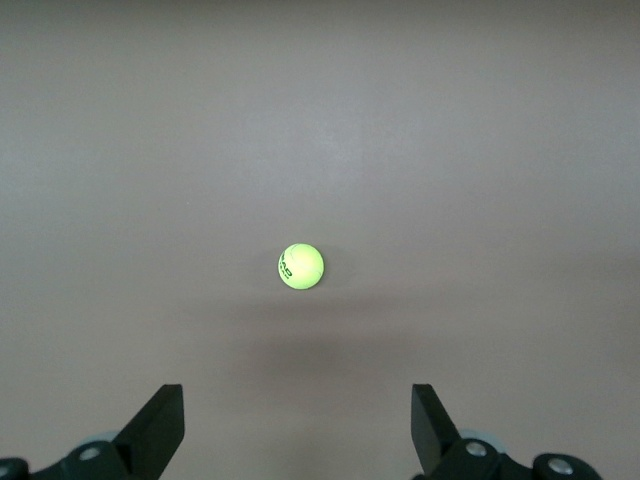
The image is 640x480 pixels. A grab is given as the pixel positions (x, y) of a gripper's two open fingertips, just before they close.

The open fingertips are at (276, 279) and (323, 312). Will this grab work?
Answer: No

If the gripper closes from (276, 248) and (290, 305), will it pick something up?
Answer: No

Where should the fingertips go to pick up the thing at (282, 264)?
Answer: [[277, 250], [326, 280]]

